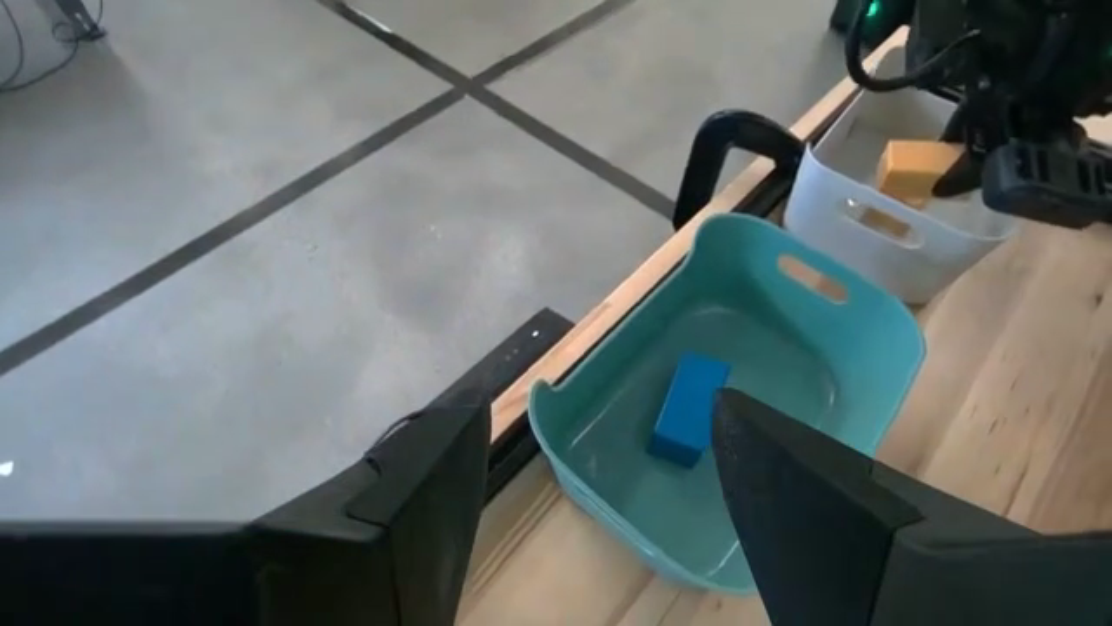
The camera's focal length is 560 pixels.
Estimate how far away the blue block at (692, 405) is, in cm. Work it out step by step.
Real size ≈ 6.5 cm
Edge pixels: (672, 462), (709, 359)
Size in pixels = sqrt((709 - 672)^2 + (462 - 359)^2) = 109 px
Distance = focal length * real size / size in pixels = 560 * 6.5 / 109 = 33.4 cm
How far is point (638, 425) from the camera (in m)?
0.35
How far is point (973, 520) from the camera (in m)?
0.06
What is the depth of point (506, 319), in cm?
141.0
